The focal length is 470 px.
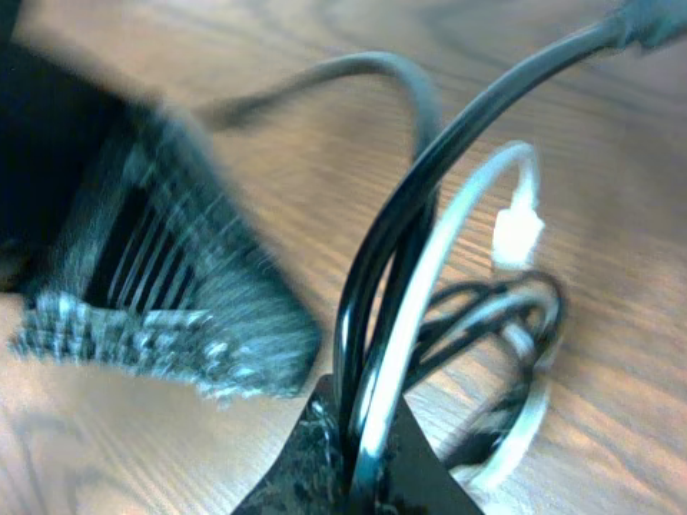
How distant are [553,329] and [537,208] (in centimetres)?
7.5

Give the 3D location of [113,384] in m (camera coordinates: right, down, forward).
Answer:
(-0.201, 0.111, 0.407)

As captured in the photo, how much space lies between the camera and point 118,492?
37.3 centimetres

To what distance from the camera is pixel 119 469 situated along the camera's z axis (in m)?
0.378

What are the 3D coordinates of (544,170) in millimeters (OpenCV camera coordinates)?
(126, -54, 289)

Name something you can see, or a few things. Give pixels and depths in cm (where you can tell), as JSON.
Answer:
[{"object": "white cable", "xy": [432, 258]}, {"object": "white plug", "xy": [518, 231], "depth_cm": 28.7}]

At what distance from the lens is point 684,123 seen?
0.856 feet

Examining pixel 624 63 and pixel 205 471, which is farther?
pixel 205 471

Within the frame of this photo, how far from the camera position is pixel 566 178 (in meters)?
0.282

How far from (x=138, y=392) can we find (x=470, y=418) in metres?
0.277

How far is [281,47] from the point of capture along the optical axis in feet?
1.399

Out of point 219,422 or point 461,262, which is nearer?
point 461,262

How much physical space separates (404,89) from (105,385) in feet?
1.179

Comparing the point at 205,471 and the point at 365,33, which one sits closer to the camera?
the point at 205,471

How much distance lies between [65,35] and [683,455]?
0.785 meters

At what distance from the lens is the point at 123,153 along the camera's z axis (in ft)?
0.383

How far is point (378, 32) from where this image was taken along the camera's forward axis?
14.92 inches

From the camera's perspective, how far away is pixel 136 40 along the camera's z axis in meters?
0.541
